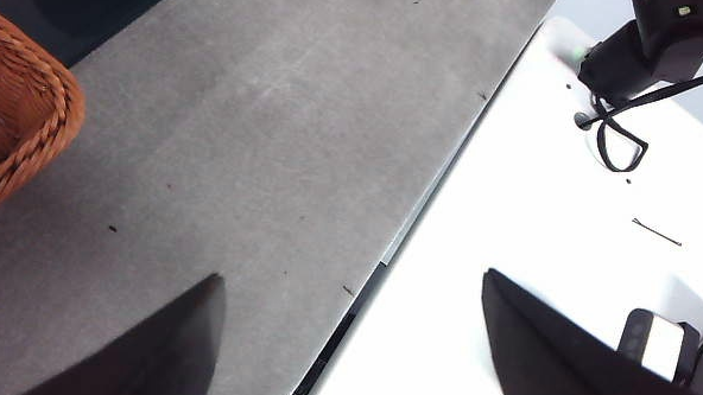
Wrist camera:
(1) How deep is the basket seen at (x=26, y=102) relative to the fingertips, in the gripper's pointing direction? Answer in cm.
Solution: Roughly 19.6 cm.
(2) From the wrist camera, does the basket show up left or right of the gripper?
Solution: Left.
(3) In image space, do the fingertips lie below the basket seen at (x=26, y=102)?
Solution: Yes.
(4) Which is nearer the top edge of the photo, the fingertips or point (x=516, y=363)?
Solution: The fingertips.
